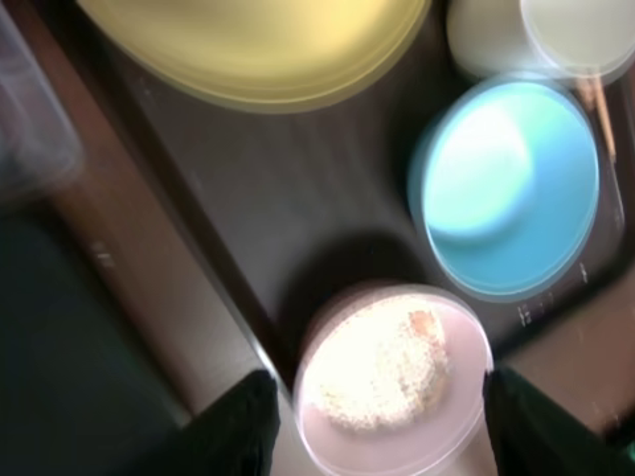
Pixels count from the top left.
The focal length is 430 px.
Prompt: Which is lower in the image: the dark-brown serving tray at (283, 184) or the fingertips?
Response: The fingertips

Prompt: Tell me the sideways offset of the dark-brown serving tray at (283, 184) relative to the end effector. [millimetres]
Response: Left by 52 mm

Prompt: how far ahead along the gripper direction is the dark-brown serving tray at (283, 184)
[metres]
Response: 0.160 m

